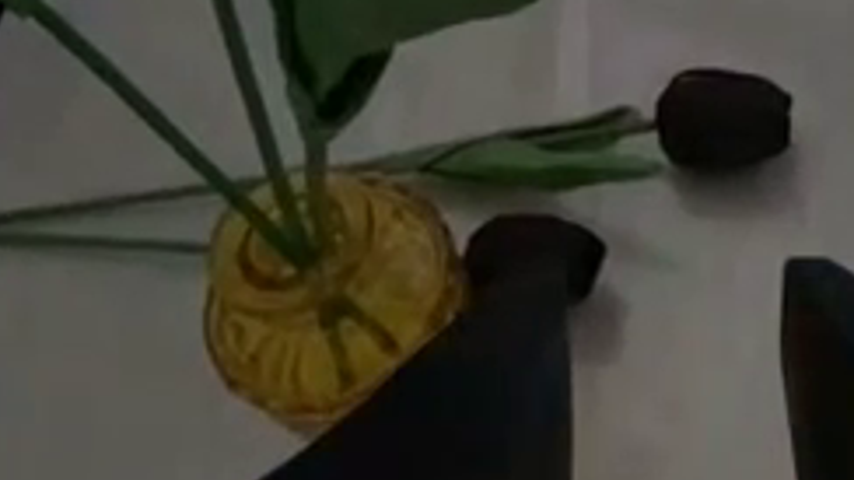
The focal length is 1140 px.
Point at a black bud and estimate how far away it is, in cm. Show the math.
Location: (722, 117)
Opposite edges: (656, 120), (789, 120)
Span in the image = 789 - 656 = 133 px
Physical span ~ 4.4 cm
Depth = focal length * physical span / span in the image = 1140 * 4.4 / 133 = 37.7 cm
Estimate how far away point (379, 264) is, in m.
0.29
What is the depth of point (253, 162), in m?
0.45
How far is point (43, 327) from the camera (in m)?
0.42
